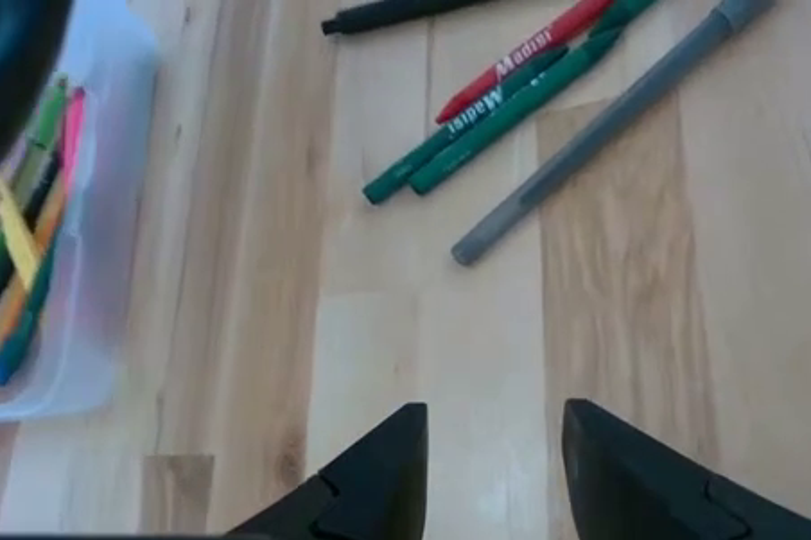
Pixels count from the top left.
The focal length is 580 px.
If you covered the half of the photo that does show the red crayon near (571, 26), which half would stay visible, left or right?
Answer:
Left
Should the camera swing right or left to bring the green crayon near (578, 61) toward the centre of the view?
Answer:
Right
